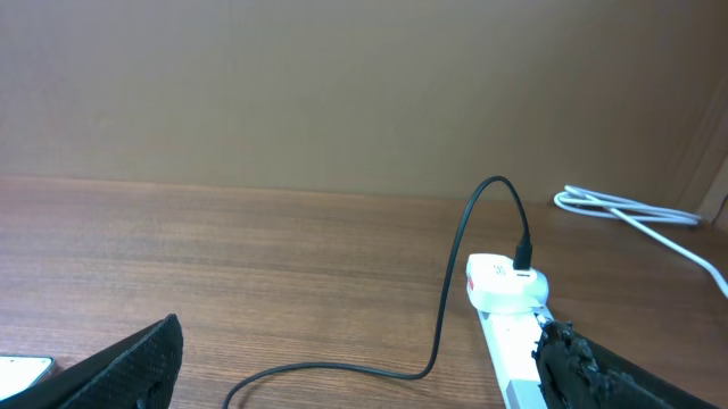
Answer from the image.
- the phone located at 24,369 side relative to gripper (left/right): Left.
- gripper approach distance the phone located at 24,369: 13.5 centimeters.
